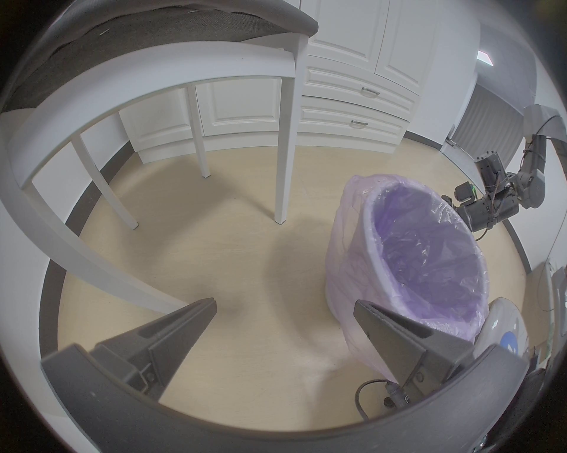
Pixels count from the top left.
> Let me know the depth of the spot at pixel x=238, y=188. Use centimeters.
~52.4 centimeters.
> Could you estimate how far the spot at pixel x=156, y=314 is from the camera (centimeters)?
~26.4 centimeters.
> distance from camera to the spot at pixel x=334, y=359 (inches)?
~9.5 inches.
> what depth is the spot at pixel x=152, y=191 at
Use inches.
~19.5 inches.
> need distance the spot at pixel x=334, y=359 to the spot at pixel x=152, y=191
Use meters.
~0.801 meters.
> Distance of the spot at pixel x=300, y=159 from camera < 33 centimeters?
No.
